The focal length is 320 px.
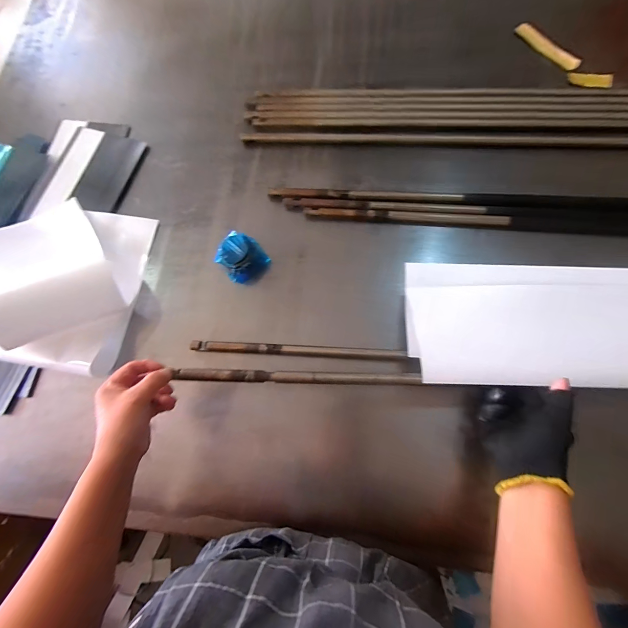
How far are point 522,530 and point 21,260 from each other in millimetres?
999

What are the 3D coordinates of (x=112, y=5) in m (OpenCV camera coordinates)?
(-0.467, -0.715, 0.732)

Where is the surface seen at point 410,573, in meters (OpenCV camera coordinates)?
(0.117, 0.315, 0.384)

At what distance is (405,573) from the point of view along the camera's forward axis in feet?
1.250

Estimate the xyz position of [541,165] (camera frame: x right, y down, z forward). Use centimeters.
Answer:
(40.5, -26.3, 56.2)

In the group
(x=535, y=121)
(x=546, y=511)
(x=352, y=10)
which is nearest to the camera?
(x=546, y=511)

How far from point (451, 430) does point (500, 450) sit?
130 millimetres

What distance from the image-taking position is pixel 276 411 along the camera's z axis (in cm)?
50.9

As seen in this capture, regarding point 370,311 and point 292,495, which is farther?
point 370,311

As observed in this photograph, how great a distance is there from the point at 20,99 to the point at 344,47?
722 mm

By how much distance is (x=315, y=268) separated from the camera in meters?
0.542

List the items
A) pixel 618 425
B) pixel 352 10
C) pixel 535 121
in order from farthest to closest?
pixel 352 10 → pixel 535 121 → pixel 618 425

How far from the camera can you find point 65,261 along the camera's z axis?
829 mm

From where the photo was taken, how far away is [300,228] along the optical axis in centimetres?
55.7

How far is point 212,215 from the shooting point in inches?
23.48

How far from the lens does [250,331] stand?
1.841 feet

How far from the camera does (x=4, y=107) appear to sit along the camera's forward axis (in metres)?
0.709

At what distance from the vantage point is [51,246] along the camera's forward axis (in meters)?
0.762

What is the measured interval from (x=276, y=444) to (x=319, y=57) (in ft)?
2.484

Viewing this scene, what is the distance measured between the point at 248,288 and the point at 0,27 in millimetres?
915

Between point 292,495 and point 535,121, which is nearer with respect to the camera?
point 292,495

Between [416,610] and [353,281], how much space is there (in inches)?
16.48
